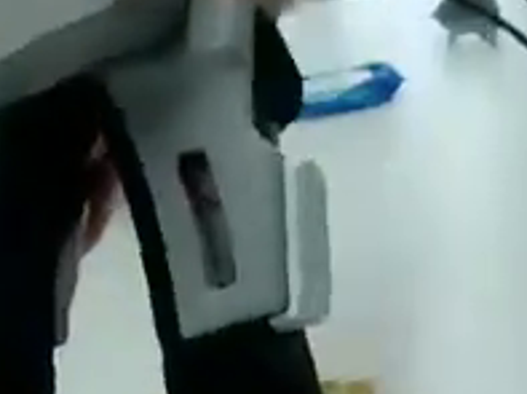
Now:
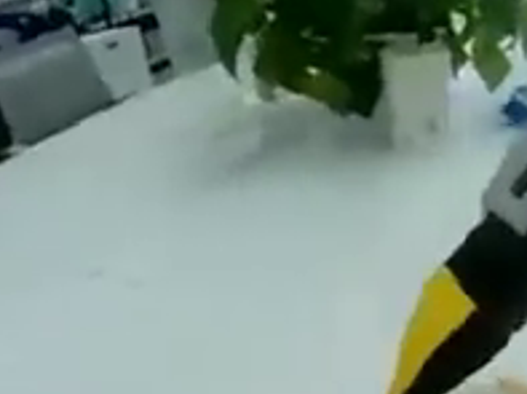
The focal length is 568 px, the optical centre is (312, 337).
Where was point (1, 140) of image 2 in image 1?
out of view
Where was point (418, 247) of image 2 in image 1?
hidden
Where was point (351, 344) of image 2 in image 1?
[146, 382]
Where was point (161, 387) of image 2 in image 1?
out of view
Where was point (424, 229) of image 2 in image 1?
hidden
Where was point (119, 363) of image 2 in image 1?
out of view
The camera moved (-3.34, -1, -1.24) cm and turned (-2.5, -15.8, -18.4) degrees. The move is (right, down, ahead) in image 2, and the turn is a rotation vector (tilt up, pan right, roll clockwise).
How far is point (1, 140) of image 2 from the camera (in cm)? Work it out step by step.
Match in image 1: out of view, so can't triangulate
Estimated depth ≈ 226.8 cm
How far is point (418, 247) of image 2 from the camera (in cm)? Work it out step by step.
Match in image 1: hidden, so can't triangulate
Estimated depth ≈ 44.0 cm
